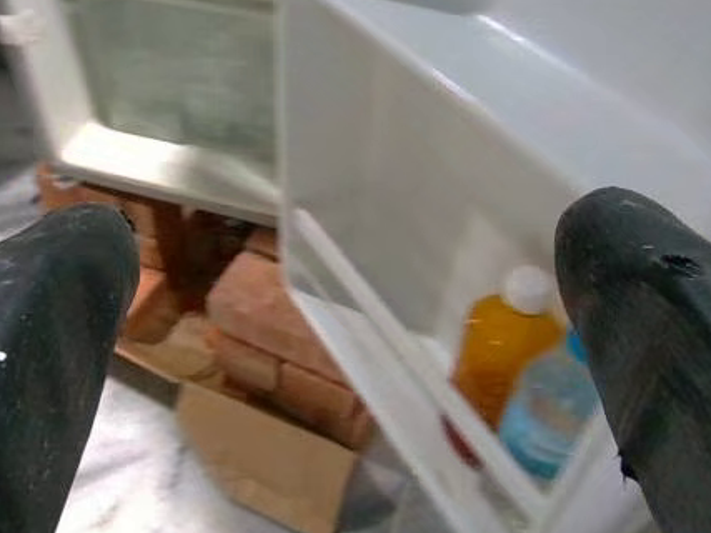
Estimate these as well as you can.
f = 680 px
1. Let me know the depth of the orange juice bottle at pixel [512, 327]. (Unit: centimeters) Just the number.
44
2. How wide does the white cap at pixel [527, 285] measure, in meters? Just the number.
0.03
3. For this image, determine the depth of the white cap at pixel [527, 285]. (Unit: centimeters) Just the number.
43
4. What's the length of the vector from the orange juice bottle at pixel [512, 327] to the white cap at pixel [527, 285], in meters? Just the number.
0.03
